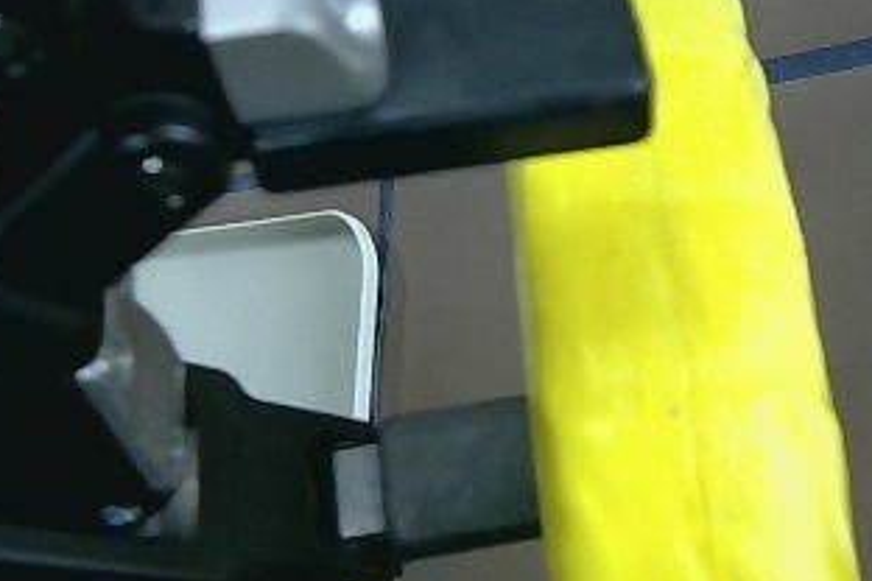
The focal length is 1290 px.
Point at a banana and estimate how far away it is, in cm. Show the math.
Position in the image: (688, 512)
Edges: (531, 402), (822, 364)
Size in pixels = sqrt((822 - 531)^2 + (402 - 364)^2) = 293 px
Actual size: about 3.7 cm
Distance from the camera = focal length * actual size / size in pixels = 1290 * 3.7 / 293 = 16.3 cm
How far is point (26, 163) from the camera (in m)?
0.14
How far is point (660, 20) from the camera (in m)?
0.17
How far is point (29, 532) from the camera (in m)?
0.18
